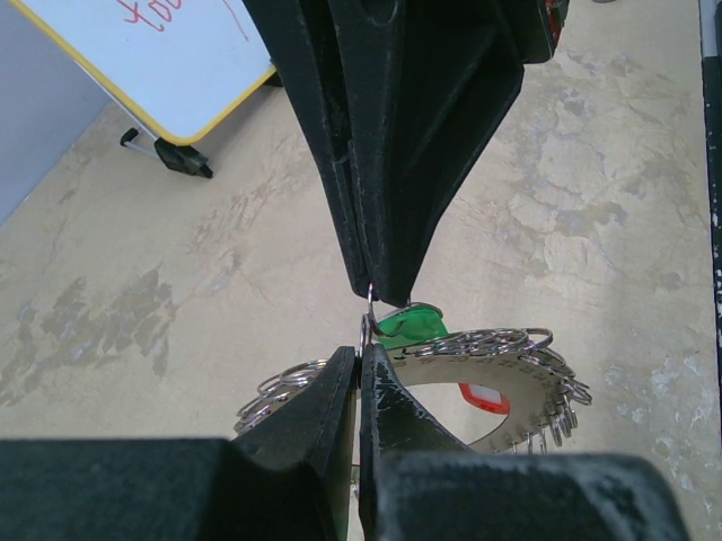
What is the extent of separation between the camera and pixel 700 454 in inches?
9.21

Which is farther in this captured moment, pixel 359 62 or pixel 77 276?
pixel 77 276

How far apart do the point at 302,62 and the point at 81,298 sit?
425mm

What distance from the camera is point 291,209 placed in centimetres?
43.6

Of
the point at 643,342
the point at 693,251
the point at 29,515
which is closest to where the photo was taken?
the point at 29,515

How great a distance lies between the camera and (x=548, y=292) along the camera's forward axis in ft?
1.024

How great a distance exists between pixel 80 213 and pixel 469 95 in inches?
20.44

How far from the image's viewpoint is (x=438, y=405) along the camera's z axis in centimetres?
29.2

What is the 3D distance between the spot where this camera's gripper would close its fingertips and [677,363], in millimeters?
213

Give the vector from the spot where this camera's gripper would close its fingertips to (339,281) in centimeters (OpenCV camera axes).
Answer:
(-1.7, -1.8, 22.4)

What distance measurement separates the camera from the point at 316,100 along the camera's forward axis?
0.383 ft

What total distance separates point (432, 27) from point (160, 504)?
4.74 inches

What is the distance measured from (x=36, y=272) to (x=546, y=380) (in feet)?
1.689

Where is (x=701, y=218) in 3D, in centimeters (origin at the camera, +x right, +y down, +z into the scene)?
(22.6, -3.5, 30.7)

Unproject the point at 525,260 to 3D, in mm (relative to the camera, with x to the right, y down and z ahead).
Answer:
(114, -7, 332)

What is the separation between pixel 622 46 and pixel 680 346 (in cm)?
30.0

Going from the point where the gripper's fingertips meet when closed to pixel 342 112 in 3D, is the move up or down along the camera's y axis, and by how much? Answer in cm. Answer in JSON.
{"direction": "up", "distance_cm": 6.5}

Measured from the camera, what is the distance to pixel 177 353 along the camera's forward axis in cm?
38.1

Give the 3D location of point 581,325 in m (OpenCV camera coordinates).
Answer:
(0.137, 0.034, 0.292)

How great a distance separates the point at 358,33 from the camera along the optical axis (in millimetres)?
101

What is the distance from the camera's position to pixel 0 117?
0.602 m

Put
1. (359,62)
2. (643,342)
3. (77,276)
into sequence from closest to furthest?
(359,62)
(643,342)
(77,276)

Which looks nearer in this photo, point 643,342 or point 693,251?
point 643,342

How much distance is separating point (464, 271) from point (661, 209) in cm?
14.2

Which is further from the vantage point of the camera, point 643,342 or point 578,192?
point 578,192

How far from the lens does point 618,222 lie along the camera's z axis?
0.326 meters

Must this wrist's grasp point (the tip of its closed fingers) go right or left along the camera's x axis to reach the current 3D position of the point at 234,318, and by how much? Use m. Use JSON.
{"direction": "left", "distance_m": 0.099}
